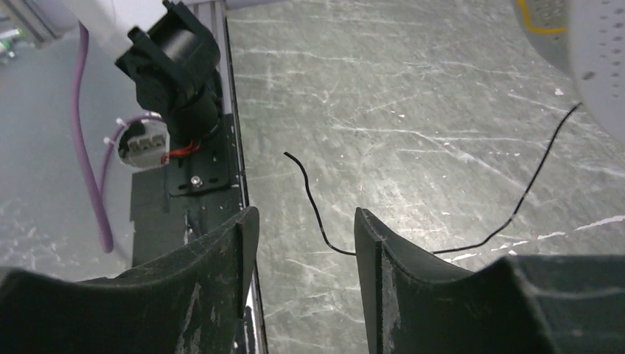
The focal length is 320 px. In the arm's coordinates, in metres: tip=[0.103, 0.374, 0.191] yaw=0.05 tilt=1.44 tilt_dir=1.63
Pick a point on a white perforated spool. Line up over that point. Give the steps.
White perforated spool: pixel (595, 29)
Where the gripper would land: (315, 300)
Error right in the image ~ 0.095 m
Error up in the image ~ 0.028 m
Image right, in the arm's axes = (cos(yaw), sin(yaw)) = (cos(0.05), sin(0.05)) = (0.999, 0.050)
Image up, in the arm's axes = (-sin(yaw), cos(yaw)) = (-0.050, 0.999)
Move = error right * image right + error up * image up = 0.095 * (0.999, 0.050) + 0.028 * (-0.050, 0.999) = (0.094, 0.033) m
Target = tip + move = (0.103, 0.374) + (0.094, 0.033) = (0.197, 0.407) m
Length of the move = sqrt(0.094**2 + 0.033**2) = 0.100 m
Already lined up (within 0.02 m)? 0.100 >= 0.02, so no
